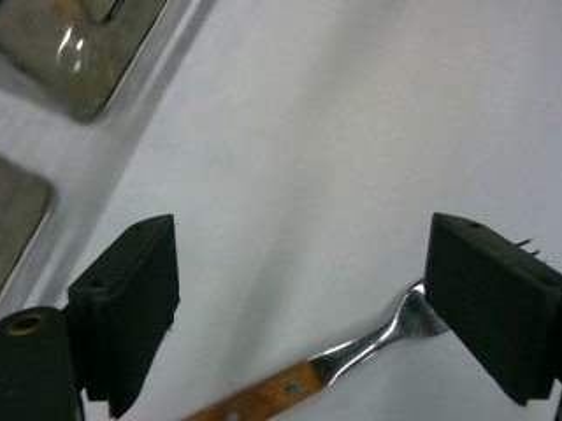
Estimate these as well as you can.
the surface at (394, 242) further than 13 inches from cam No
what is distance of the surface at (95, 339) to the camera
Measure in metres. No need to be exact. Around 0.06 metres
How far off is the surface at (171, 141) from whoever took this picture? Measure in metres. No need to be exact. Around 0.18 metres
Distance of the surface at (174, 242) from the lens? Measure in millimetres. Around 98 millimetres
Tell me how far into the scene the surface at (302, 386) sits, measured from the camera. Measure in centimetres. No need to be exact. Around 15 centimetres
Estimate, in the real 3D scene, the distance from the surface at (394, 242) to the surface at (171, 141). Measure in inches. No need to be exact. Around 5 inches
